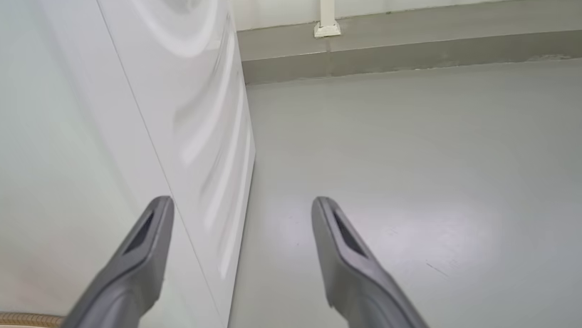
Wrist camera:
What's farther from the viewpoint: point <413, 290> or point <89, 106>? point <413, 290>
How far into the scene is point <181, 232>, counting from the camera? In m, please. 0.308
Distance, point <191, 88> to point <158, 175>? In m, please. 0.129
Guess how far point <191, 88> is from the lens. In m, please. 0.361
